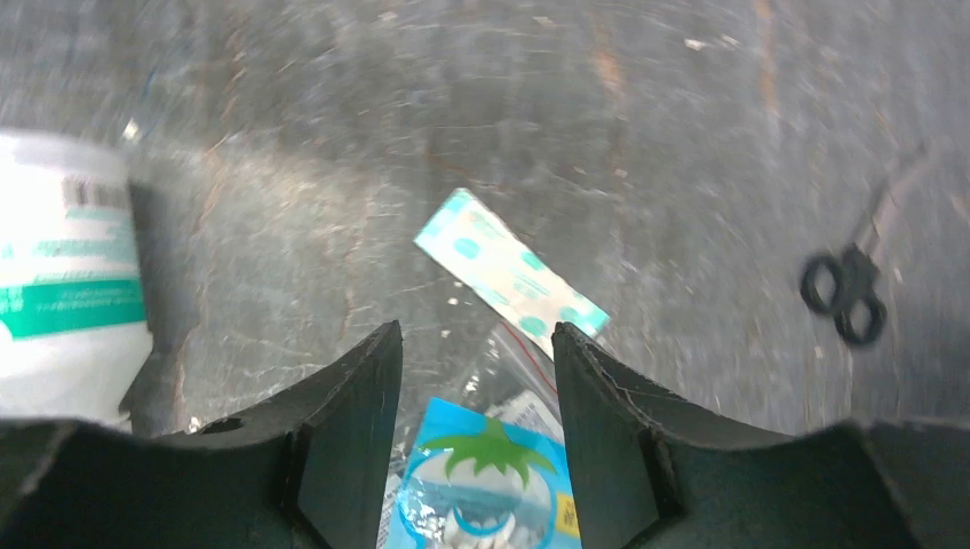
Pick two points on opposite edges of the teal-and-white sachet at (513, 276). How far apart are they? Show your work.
Real size ≈ 3.0 cm
Edges: (490, 305), (533, 253)
Apparent size = √((533 - 490)² + (305 - 253)²) = 67 px
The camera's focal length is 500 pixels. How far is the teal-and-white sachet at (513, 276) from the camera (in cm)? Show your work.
Distance from the camera = focal length × real size / apparent size = 500 × 3.0 / 67 = 22.4 cm
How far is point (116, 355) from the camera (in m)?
0.14
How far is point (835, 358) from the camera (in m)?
0.27
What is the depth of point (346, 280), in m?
0.19
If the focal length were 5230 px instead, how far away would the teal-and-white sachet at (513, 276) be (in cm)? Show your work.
Distance from the camera = focal length × real size / apparent size = 5230 × 3.0 / 67 = 234.2 cm
